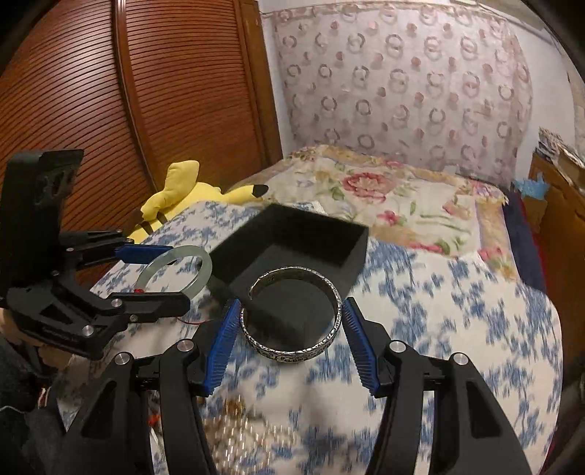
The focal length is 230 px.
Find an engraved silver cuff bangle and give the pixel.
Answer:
(293, 353)

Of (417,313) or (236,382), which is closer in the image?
(236,382)

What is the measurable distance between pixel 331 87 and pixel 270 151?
96.3 centimetres

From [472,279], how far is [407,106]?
184.8 centimetres

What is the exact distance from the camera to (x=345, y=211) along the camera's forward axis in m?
0.838

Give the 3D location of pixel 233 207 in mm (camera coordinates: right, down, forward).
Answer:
(-108, -72, 405)

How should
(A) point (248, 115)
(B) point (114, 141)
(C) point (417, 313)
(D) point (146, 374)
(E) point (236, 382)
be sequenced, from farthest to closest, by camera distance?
(A) point (248, 115) → (B) point (114, 141) → (C) point (417, 313) → (E) point (236, 382) → (D) point (146, 374)

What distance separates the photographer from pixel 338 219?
0.232m

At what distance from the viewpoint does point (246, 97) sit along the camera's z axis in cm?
105.5

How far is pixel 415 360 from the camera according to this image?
0.065 m

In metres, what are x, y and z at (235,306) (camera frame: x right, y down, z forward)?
(-0.029, 0.031, 0.110)

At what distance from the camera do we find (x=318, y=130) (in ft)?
6.495

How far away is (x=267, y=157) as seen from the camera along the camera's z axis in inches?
54.17

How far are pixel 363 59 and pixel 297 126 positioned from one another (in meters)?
0.979

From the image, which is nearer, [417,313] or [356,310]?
[356,310]

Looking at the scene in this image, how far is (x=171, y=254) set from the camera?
7.31 inches

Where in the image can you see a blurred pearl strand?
(238, 439)

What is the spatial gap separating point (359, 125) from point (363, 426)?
2.102 meters

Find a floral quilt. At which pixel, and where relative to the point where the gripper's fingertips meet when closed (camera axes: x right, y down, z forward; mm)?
(395, 197), offset (452, -248, 765)

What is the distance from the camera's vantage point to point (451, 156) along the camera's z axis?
4.720ft
